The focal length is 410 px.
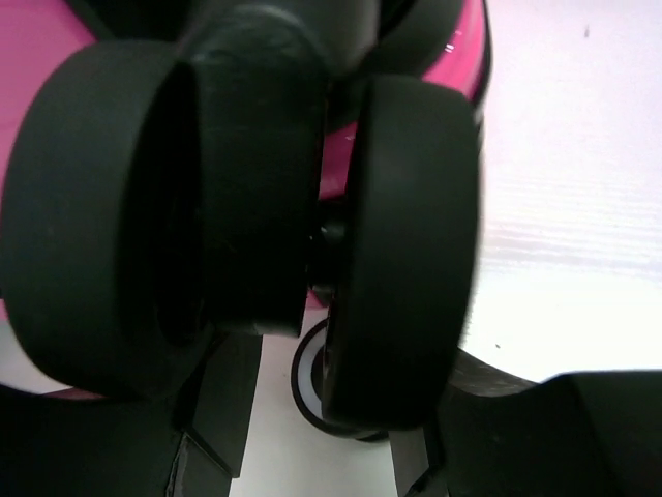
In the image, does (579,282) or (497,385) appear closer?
(497,385)

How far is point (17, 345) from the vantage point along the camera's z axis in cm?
29.5

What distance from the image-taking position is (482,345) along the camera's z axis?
214mm

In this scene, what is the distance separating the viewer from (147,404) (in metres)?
0.060

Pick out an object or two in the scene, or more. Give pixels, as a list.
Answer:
- white-rimmed wheel [311,385]

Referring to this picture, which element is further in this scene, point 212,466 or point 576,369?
point 576,369

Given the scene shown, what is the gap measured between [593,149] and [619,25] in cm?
12.0

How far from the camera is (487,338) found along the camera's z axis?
0.215m

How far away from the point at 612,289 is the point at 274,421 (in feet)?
0.631

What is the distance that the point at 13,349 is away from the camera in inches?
11.51

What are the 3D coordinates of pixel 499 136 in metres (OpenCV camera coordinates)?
(0.111, -0.077, 0.273)

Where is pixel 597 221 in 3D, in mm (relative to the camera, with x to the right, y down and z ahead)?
(150, -17, 230)

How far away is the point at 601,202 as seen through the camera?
234mm

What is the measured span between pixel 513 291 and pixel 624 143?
12.2 centimetres

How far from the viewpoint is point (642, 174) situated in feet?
0.776

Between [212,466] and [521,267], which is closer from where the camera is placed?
[212,466]

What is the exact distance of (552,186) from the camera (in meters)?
0.246

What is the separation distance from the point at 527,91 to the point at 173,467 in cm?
30.9
